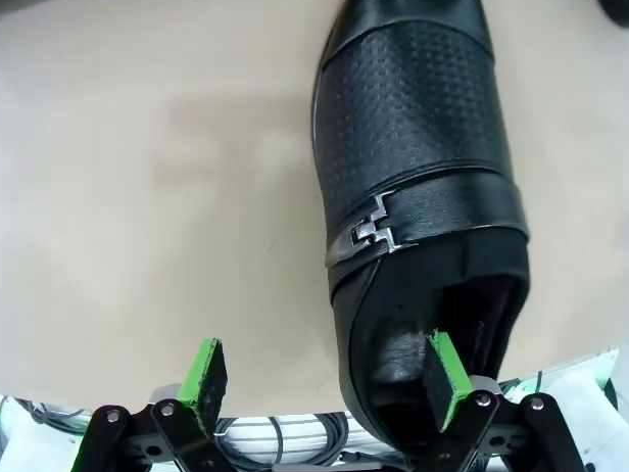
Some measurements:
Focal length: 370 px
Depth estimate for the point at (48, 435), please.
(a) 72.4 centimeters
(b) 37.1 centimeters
(b)
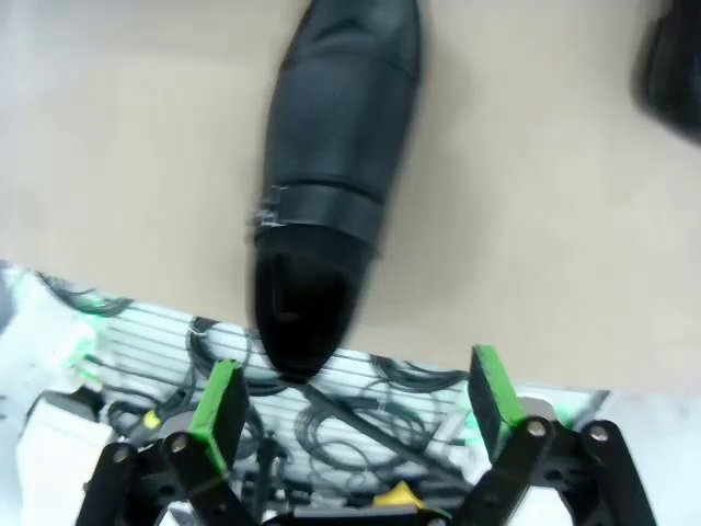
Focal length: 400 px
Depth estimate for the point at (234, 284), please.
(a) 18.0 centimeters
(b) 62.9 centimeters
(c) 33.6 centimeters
(c)
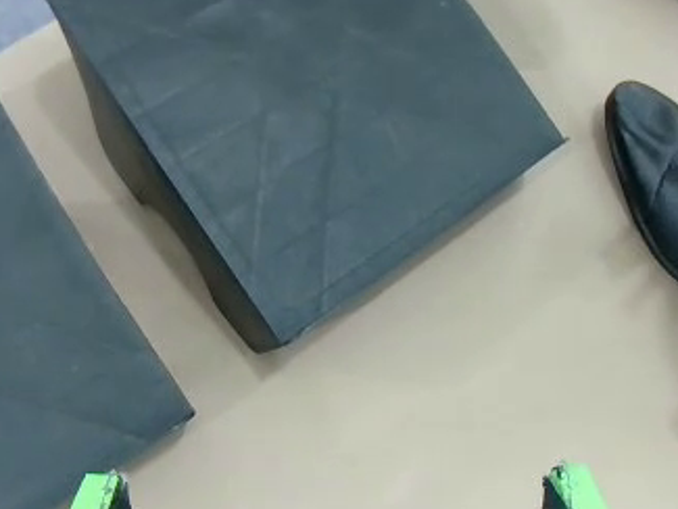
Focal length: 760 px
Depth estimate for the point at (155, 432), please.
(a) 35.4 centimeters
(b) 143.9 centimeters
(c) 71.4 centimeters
(a)
